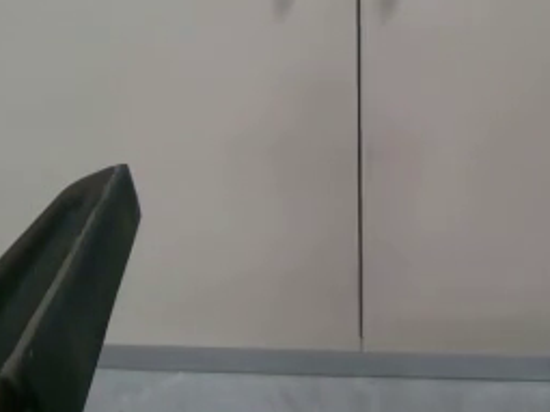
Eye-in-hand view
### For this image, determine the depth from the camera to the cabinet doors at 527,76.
The cabinet doors at 527,76 sits about 56.3 cm away.

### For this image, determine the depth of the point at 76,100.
The point at 76,100 sits about 63.2 cm away.

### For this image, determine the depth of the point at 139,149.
The point at 139,149 sits about 65.6 cm away.

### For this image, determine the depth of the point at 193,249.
The point at 193,249 sits about 72.2 cm away.

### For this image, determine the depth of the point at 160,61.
The point at 160,61 sits about 59.9 cm away.

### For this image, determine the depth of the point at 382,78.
The point at 382,78 sits about 58.2 cm away.

